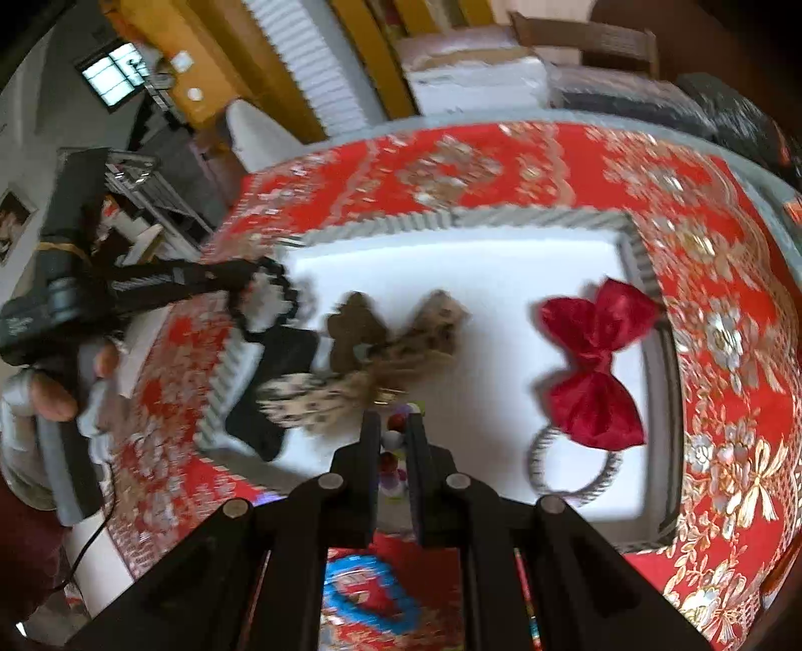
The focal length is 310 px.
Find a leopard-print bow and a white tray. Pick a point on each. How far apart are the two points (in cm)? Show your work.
Leopard-print bow: pixel (307, 401), depth: about 18.8 cm
White tray: pixel (499, 261), depth: about 22.7 cm
Gap across the image: about 17.3 cm
Depth gap = 22.7 - 18.8 = 3.9 cm
Distance = sqrt(gap across the image^2 + depth gap^2) = sqrt(17.3^2 + 3.9^2) = 17.7 cm
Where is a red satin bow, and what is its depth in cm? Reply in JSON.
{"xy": [591, 405], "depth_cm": 13.8}
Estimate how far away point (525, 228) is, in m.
0.215
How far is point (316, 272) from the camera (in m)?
0.298
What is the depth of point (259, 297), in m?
0.278
